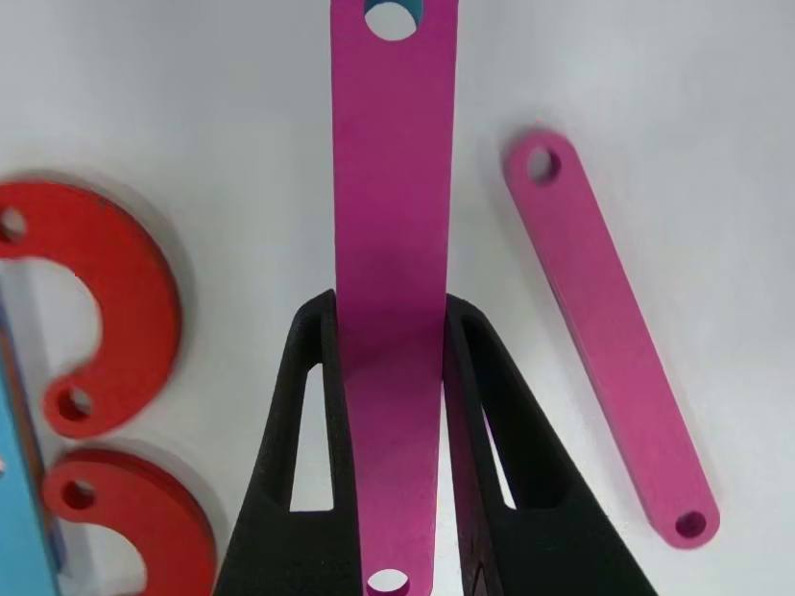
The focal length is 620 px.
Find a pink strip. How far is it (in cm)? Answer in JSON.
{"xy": [558, 207], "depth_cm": 15.9}
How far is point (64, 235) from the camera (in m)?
0.16
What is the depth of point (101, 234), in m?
0.16
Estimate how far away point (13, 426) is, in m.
0.17
